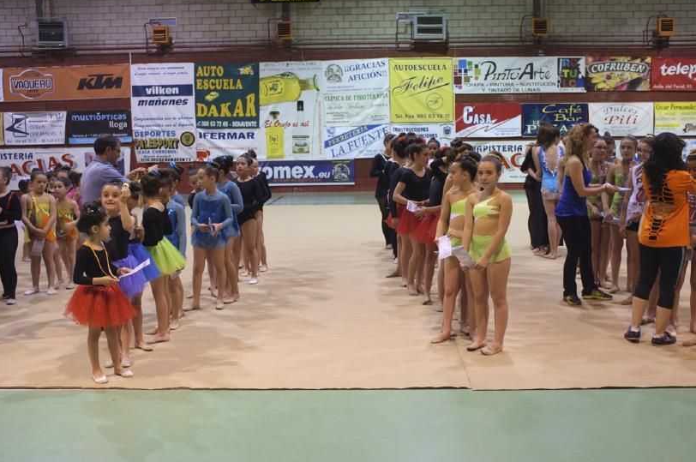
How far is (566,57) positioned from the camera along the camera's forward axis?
1813 centimetres

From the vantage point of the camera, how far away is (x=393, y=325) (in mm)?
6653

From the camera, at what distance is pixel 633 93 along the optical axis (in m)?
18.1

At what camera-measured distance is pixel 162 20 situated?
61.1 feet

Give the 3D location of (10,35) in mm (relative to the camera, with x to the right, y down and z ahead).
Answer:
(-8395, -4865, 18778)

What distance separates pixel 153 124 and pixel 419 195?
12423mm

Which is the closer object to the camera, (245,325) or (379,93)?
(245,325)

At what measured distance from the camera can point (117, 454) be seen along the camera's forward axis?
404 cm

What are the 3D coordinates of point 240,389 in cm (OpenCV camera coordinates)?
(-72, 107, 505)

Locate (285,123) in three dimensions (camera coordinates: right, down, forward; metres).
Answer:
(-1.53, -2.65, 18.54)

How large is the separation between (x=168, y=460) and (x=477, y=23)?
16.4 metres

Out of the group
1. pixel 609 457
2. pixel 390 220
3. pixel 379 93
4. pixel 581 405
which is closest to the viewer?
pixel 609 457

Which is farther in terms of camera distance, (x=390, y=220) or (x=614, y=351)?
(x=390, y=220)

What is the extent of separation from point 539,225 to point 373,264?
239cm

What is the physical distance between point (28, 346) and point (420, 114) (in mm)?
13474

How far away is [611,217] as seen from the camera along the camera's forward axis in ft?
24.9

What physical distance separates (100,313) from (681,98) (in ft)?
54.9

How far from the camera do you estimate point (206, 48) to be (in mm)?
18637

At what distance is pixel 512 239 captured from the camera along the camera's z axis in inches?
451

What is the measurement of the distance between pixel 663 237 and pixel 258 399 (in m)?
3.26

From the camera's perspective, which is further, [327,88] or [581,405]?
[327,88]

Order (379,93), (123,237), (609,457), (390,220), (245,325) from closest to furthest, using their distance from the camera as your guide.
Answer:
(609,457) < (123,237) < (245,325) < (390,220) < (379,93)

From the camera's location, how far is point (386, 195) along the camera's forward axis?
985 cm
